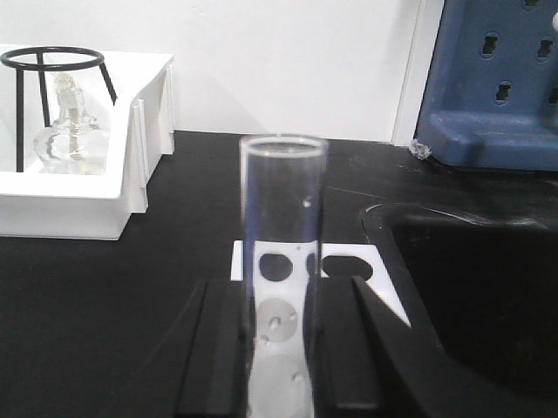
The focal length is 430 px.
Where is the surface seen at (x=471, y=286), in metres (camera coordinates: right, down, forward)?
(0.200, 0.093, 0.460)

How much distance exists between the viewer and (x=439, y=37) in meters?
0.527

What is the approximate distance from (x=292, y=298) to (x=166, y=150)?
1.437ft

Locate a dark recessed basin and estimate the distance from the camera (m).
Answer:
(488, 287), 0.460 m

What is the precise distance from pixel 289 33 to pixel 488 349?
44.4 cm

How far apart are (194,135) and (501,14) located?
401mm

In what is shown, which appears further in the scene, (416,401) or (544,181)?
(544,181)

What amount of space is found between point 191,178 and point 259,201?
387 mm

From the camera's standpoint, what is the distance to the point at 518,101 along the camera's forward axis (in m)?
0.557

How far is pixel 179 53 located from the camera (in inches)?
21.67

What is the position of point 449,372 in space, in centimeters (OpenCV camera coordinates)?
(2.8, 2.9, 7.3)

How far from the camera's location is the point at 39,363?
0.252 metres

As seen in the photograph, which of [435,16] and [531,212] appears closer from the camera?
[531,212]

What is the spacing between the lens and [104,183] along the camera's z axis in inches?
12.46

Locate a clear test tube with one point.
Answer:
(281, 225)

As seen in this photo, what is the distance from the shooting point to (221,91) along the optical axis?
1.887 ft

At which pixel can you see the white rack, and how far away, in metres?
(349, 269), 0.341 metres

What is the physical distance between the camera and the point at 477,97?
0.554 meters

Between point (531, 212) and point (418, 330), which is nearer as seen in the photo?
point (418, 330)

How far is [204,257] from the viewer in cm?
34.8
